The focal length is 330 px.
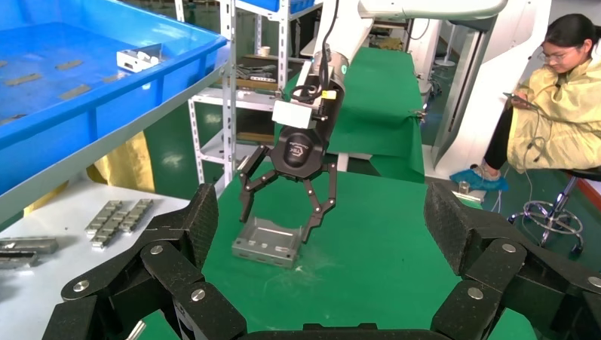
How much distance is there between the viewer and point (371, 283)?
506 mm

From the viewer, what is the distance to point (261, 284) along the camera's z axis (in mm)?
484

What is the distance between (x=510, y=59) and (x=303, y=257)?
177.3 cm

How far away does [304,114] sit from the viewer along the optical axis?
1.270 ft

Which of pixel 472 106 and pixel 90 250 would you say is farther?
pixel 472 106

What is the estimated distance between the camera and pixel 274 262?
51.9 centimetres

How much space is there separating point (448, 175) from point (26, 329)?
7.194 ft

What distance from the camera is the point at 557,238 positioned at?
6.132 feet

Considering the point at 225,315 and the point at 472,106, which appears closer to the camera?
the point at 225,315

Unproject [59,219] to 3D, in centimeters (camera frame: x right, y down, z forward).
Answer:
(-49.0, 10.0, 65.6)

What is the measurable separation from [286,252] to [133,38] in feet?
1.480

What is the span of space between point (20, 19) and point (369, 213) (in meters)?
0.682

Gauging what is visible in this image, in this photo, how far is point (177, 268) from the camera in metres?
0.093

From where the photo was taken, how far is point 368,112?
3.365 ft

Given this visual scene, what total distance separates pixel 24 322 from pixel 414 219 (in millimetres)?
668

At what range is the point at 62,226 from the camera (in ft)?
2.108

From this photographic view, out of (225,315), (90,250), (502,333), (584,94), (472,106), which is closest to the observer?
(225,315)

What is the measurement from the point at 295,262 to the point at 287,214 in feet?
0.390

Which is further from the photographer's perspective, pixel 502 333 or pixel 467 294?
pixel 502 333

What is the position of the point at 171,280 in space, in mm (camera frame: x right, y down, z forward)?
(-35, 30, 88)

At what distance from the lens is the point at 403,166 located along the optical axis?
106.5 cm

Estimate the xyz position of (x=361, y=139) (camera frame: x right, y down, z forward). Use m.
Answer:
(0.197, -0.097, 1.064)

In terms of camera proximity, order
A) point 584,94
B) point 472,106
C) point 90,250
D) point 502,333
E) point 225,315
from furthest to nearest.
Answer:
1. point 472,106
2. point 584,94
3. point 90,250
4. point 502,333
5. point 225,315
